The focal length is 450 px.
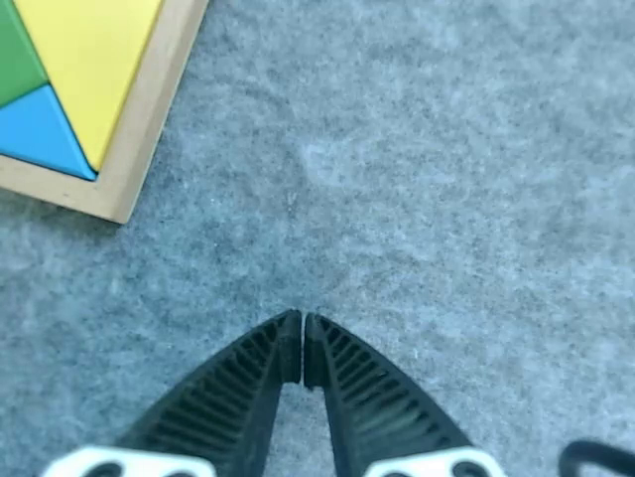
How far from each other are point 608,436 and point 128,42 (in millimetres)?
185

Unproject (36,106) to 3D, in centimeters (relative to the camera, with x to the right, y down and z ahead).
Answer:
(-8.8, -3.9, 13.4)

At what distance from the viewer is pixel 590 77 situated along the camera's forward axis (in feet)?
0.476

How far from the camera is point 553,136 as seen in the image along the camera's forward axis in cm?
14.2

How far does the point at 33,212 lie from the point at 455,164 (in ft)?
0.438

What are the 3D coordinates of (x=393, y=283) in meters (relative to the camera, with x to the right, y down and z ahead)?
(0.020, 0.014, 0.136)

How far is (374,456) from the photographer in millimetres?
78

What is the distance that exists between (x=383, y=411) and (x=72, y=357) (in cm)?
9.9

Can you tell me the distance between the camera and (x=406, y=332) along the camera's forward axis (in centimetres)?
13.4

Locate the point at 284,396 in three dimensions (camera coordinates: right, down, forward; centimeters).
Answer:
(-1.3, 4.6, 13.2)

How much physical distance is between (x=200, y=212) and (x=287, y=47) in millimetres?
61

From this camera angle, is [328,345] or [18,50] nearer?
[328,345]

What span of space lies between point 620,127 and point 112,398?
0.581 feet

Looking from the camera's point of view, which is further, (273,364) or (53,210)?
(53,210)

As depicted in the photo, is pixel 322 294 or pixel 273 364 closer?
pixel 273 364

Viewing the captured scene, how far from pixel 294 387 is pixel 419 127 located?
0.089m

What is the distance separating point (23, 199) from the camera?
141mm

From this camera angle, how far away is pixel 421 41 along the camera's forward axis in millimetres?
146

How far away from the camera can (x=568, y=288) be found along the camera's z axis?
0.136 meters

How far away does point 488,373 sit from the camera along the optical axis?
132 millimetres

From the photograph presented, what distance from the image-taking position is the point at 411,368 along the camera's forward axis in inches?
5.24
